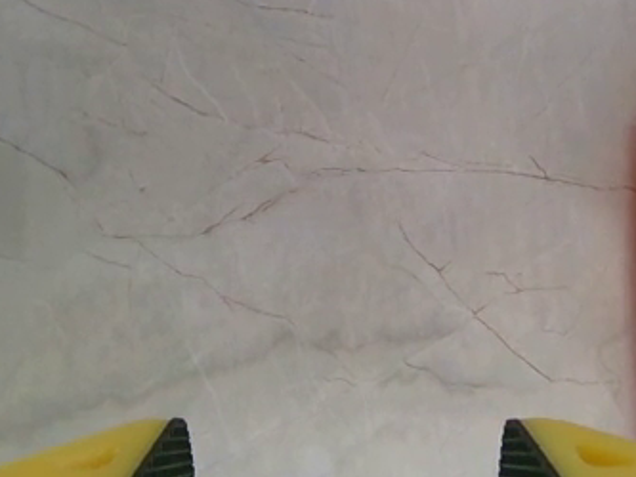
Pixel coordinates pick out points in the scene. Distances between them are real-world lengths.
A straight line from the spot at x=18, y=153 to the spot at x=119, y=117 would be 1.9 centimeters long.
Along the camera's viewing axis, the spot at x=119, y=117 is 14.0 centimeters out.
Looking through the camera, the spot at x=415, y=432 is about 17.2 centimeters away.
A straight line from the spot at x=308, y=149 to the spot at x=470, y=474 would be 8.6 centimeters long.
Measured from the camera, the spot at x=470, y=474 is 18.0 centimeters away.
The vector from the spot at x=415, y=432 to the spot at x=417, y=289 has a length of 3.2 centimeters.
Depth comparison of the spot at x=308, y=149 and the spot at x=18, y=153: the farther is the spot at x=308, y=149.
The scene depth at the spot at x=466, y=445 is 17.9 centimeters.
